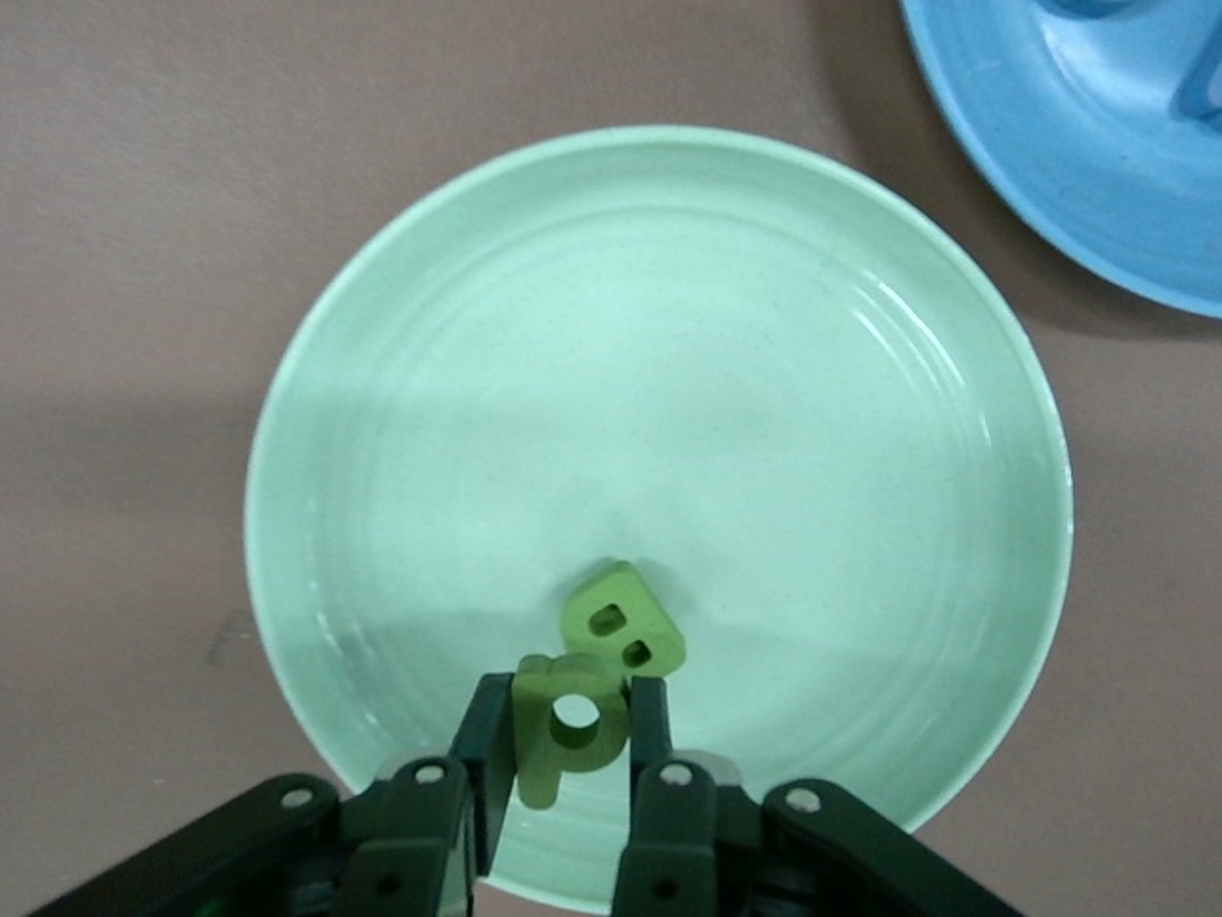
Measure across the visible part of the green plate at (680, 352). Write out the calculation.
Physical size: about 19.0 cm
Edges: (257, 437), (1070, 498)
Size in pixels = sqrt((1070 - 257)^2 + (498 - 437)^2) = 815 px
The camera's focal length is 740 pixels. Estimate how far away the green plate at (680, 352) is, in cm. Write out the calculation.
Depth = focal length * physical size / size in pixels = 740 * 19.0 / 815 = 17.3 cm
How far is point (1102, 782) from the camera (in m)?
0.219
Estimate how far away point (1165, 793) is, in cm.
22.0
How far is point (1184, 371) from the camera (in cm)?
19.4
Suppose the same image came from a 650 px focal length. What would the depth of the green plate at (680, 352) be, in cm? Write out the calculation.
Depth = focal length * physical size / size in pixels = 650 * 19.0 / 815 = 15.2 cm
